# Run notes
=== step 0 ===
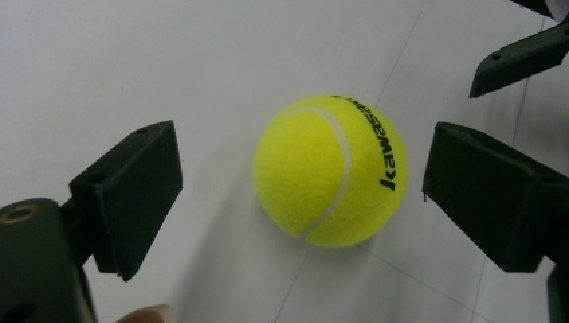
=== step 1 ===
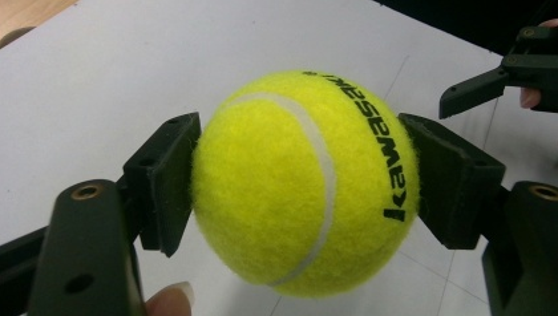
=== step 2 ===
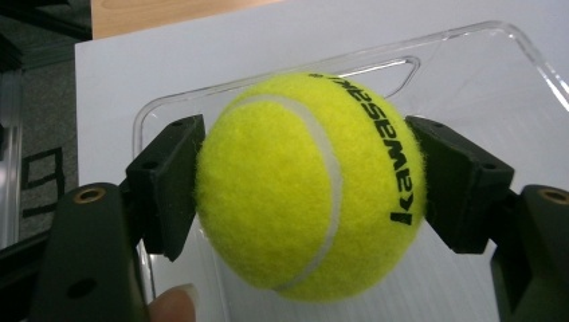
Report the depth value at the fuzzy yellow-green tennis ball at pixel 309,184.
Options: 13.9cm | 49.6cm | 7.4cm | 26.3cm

7.4cm

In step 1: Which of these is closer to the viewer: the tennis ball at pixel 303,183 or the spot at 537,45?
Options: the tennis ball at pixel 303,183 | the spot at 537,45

the tennis ball at pixel 303,183

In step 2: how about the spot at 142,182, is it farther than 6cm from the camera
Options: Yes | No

Yes

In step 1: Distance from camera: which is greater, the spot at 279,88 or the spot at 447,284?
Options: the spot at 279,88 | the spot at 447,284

the spot at 447,284

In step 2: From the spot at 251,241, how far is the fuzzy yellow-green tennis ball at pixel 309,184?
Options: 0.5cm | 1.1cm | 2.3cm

2.3cm

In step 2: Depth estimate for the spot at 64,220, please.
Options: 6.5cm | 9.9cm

6.5cm

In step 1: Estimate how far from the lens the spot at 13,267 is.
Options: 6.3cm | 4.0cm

6.3cm

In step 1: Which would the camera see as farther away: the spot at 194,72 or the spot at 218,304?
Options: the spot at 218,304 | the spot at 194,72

the spot at 194,72

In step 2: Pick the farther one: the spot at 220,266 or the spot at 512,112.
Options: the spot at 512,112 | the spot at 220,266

the spot at 512,112

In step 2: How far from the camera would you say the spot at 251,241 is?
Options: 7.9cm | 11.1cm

7.9cm

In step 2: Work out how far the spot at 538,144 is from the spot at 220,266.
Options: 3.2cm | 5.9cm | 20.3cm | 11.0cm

20.3cm

